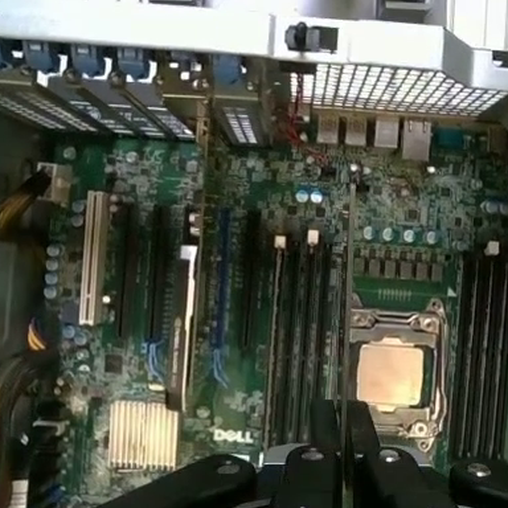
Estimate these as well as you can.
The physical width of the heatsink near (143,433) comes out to 4.4cm.
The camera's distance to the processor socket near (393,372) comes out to 34.1cm.
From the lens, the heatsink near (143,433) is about 33.9cm away.
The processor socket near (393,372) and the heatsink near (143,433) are 16.8cm apart.
